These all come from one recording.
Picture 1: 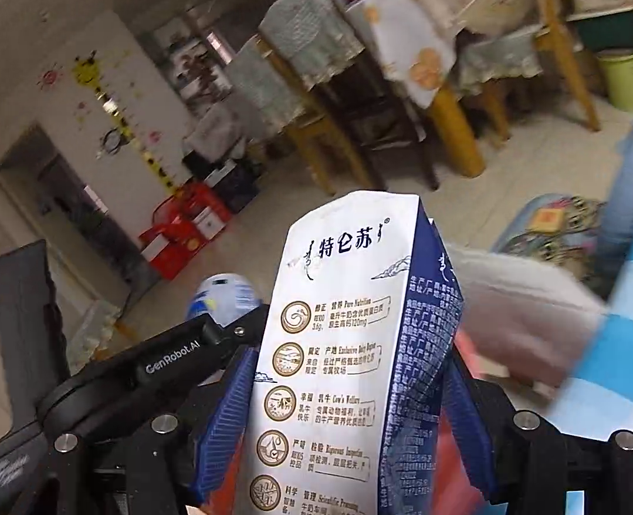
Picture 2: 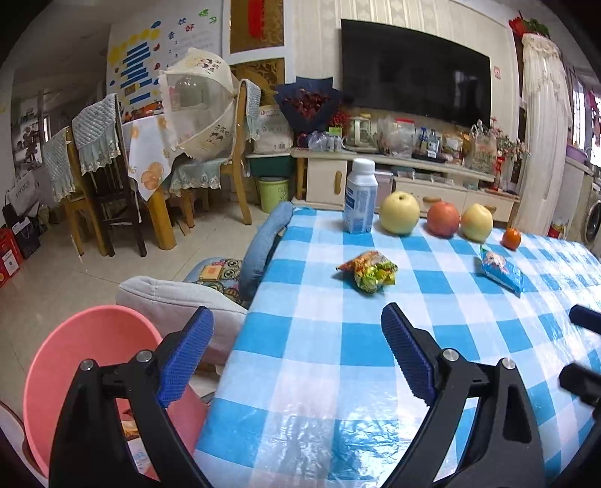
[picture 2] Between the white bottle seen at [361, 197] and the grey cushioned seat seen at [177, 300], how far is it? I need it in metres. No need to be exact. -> About 0.3 m.
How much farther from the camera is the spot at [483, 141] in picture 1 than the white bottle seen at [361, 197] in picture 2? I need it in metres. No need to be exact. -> 1.0 m.
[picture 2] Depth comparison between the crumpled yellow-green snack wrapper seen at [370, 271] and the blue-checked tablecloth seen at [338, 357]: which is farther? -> The crumpled yellow-green snack wrapper.
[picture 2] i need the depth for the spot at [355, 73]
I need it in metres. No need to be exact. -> About 1.2 m.
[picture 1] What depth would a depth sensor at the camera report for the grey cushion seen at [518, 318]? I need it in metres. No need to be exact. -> About 0.3 m.
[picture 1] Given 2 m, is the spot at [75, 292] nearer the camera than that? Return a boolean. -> False
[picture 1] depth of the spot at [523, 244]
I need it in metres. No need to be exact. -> About 0.5 m.
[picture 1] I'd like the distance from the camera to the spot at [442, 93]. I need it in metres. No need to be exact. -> About 1.1 m.
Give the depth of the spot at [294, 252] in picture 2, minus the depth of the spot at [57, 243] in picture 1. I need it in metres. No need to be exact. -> -2.3 m.
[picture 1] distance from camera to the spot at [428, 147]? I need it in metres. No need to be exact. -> About 1.6 m.
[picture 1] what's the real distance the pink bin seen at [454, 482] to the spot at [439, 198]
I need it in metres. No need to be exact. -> About 1.3 m.
